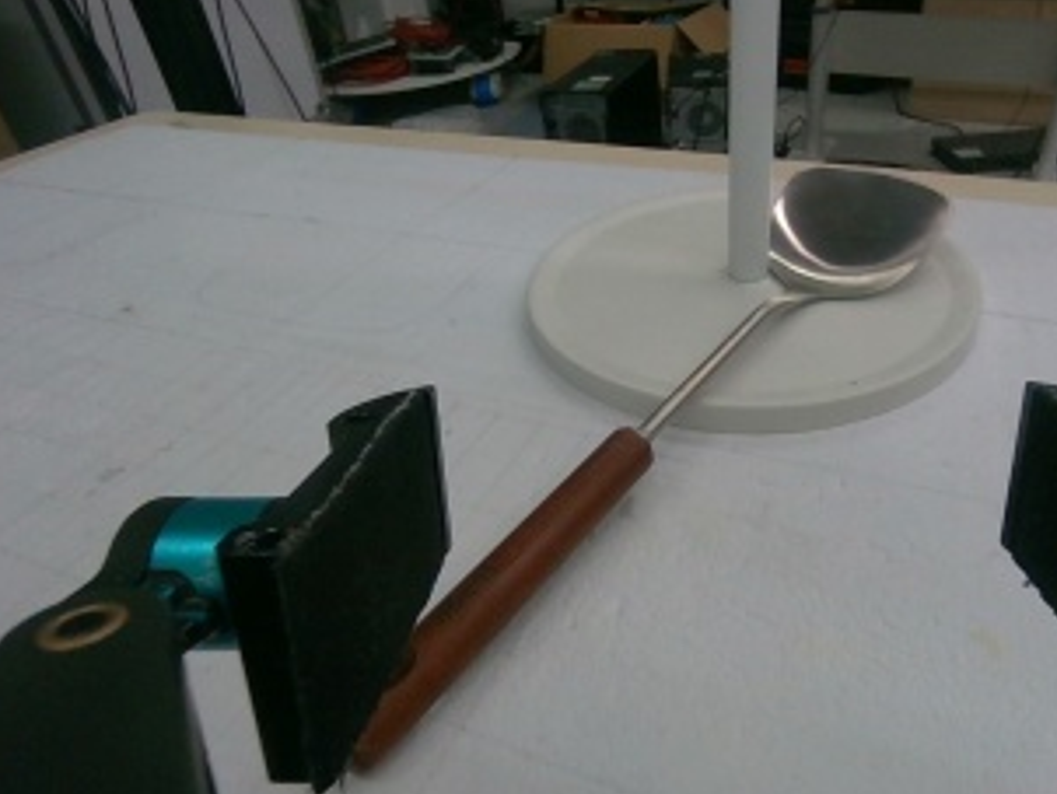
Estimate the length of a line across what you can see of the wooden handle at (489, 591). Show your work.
True size: about 1.6 cm
Opposite edges: (472, 575), (513, 613)
Size in the image = sqrt((513 - 472)^2 + (613 - 575)^2) = 56 px
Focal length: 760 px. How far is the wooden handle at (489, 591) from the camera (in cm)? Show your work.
Depth = focal length * true size / size in the image = 760 * 1.6 / 56 = 21.7 cm
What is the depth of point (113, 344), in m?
0.365
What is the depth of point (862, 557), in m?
0.234
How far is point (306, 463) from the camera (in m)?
0.286
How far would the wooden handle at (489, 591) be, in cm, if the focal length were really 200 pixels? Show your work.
Depth = focal length * true size / size in the image = 200 * 1.6 / 56 = 5.7 cm
